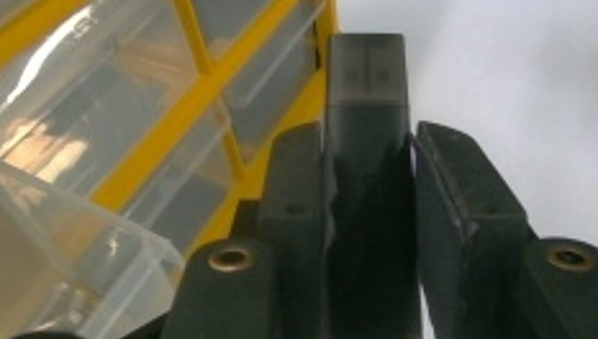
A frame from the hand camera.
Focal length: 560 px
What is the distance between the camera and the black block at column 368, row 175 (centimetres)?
9.3 cm.
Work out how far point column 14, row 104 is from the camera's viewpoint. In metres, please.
0.197 m.
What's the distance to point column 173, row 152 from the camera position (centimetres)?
28.7 cm.
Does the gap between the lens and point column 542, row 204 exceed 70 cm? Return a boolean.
False
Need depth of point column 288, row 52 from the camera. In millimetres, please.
351 mm.
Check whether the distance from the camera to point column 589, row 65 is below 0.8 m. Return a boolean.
True
